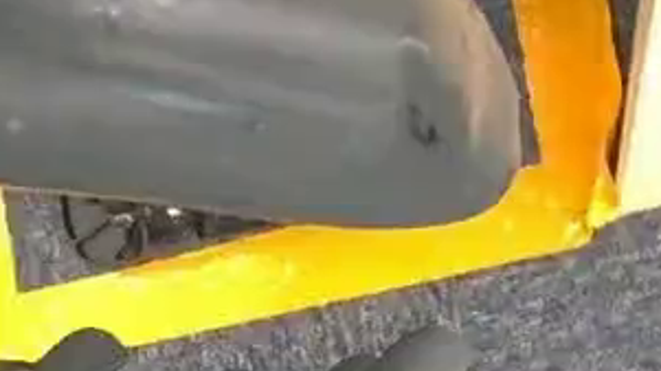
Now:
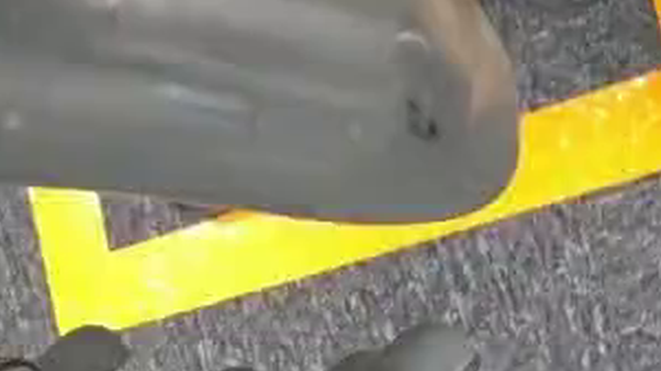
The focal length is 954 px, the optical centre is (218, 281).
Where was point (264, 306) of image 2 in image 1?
[158, 357]
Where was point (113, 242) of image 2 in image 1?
[21, 285]
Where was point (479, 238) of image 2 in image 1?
[361, 308]
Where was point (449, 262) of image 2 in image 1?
[332, 329]
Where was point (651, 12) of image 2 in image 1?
[527, 110]
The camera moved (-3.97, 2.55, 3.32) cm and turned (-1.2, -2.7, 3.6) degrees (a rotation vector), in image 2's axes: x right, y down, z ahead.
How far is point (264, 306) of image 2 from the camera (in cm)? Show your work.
Same point in image 1: (158, 357)
Lens distortion: small
Corrected for the turn = (158, 357) rotated by (1.2, 2.7, -3.6) degrees = (207, 339)
Parallax in x = 207 − 264 = -57 px
Pixels from centre = 207 − 218 = -11 px
Depth = (focal length × move right − pixels from centre × move ahead) / parallax = (954 × (-3.97) − (-11) × 3.32) / (-57) = (-3787.38 − (-36.52)) / (-57) = -3750.86 / (-57) = 65.8 cm
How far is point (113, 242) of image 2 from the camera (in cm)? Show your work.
Same point in image 1: (21, 285)
Lens distortion: small
Corrected for the turn = (21, 285) rotated by (1.2, 2.7, -3.6) degrees = (67, 276)
Parallax in x = 67 − 113 = -46 px
Pixels from centre = 67 − 218 = -151 px
Depth = (focal length × move right − pixels from centre × move ahead) / parallax = (954 × (-3.97) − (-151) × 3.32) / (-46) = (-3787.38 − (-501.32)) / (-46) = -3286.06 / (-46) = 71.4 cm
